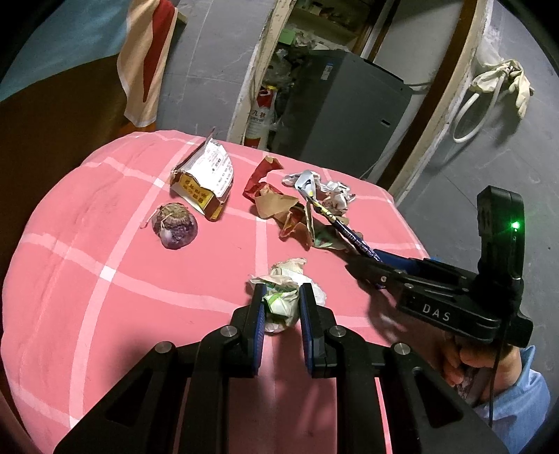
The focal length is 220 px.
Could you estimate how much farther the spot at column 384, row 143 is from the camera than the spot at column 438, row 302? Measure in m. 0.950
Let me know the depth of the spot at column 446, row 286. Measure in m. 0.121
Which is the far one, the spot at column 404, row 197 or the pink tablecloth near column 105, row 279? spot at column 404, row 197
